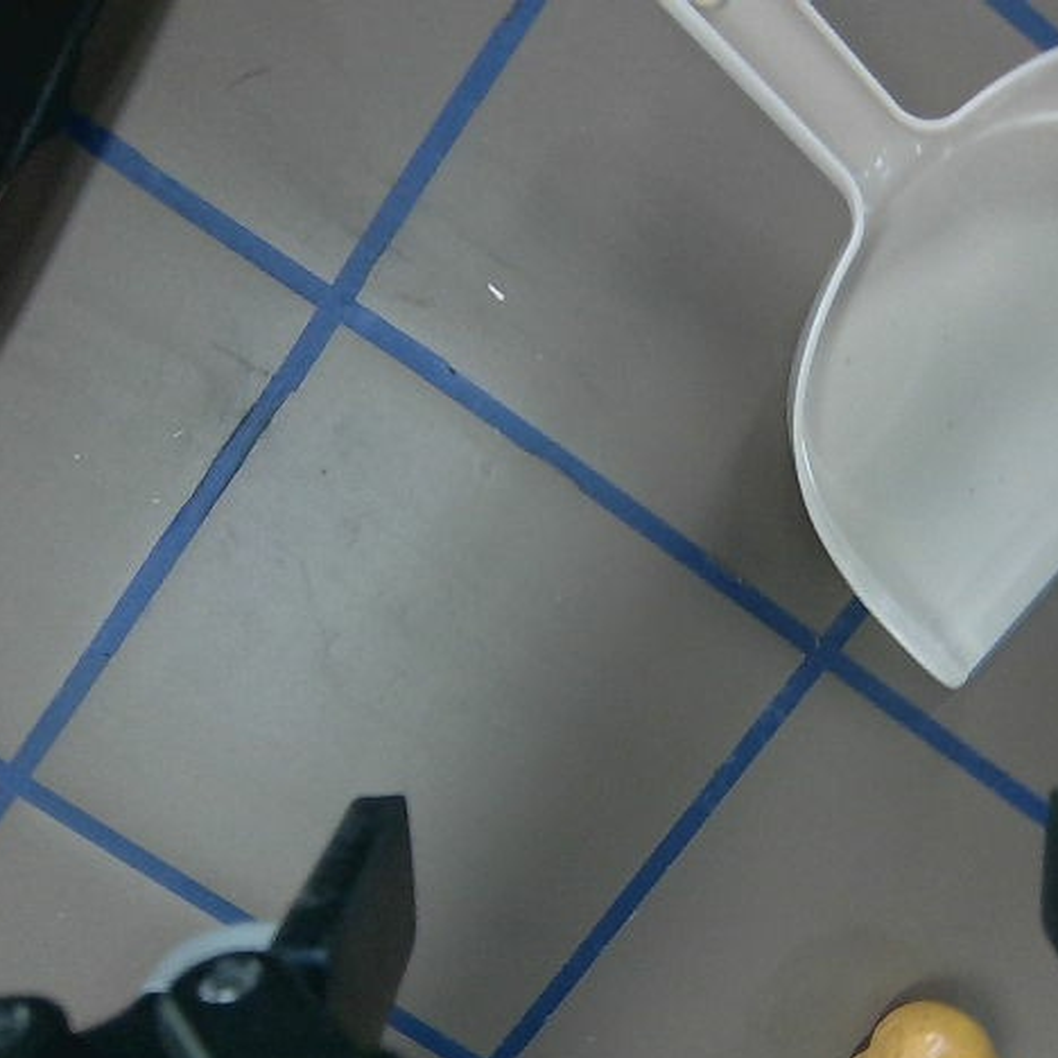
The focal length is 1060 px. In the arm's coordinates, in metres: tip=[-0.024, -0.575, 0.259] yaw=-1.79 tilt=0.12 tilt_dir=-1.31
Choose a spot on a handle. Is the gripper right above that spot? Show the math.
Handle: at (776, 46)
Going straight down, the gripper lands at: (624, 533)
Offset right in the image ≈ 0.060 m
Offset up in the image ≈ 0.186 m
Image right, in the arm's axes = (cos(yaw), sin(yaw)) = (cos(-1.79), sin(-1.79)) = (-0.217, -0.976)
Image up, in the arm's axes = (-sin(yaw), cos(yaw)) = (0.976, -0.217)
Move = offset right * image right + offset up * image up = 0.060 * (-0.217, -0.976) + 0.186 * (0.976, -0.217) = (0.169, -0.099) m
Target = tip + move = (-0.024, -0.575) + (0.169, -0.099) = (0.145, -0.674) m
Length of the move = sqrt(0.169^2 + (-0.099)^2) = 0.196 m
Lined up (within 0.02 m)? 0.196 >= 0.02, so no
